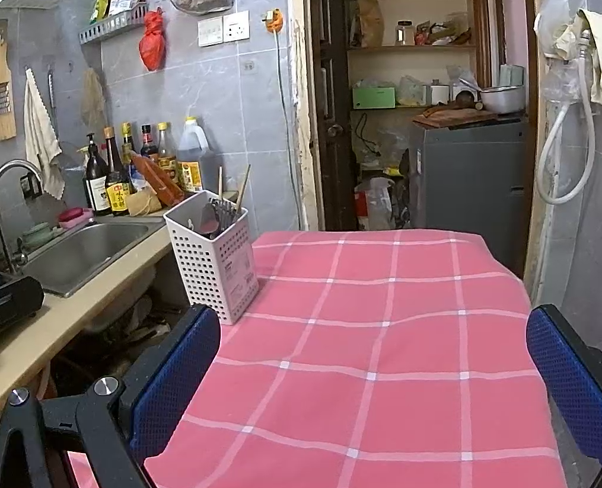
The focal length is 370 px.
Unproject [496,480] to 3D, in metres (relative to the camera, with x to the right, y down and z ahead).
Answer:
(0.148, 0.206, 0.226)

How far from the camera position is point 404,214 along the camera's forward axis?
1977 millimetres

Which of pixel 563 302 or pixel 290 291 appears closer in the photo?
pixel 290 291

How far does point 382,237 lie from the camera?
2.195ft

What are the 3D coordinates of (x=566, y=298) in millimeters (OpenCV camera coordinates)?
(845, 205, 947)

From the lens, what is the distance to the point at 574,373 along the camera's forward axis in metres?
0.07

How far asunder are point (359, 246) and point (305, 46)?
61.8 cm

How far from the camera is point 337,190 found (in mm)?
1842

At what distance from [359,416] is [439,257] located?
0.34m

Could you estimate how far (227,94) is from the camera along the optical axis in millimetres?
1007

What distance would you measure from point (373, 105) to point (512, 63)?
2.714 ft

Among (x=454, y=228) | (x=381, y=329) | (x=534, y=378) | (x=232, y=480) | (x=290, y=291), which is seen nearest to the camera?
(x=232, y=480)

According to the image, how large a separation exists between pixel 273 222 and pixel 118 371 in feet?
2.16

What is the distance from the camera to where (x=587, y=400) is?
60 millimetres

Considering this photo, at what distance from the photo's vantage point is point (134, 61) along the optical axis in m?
1.04

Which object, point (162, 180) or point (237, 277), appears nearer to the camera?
point (237, 277)

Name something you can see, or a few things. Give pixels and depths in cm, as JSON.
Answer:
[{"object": "pink checked cloth", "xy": [368, 368], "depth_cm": 39.3}, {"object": "open doorway", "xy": [415, 71], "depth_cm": 200.2}, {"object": "white perforated utensil holder", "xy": [213, 258], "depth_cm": 46.9}]

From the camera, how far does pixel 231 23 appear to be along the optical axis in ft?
2.98
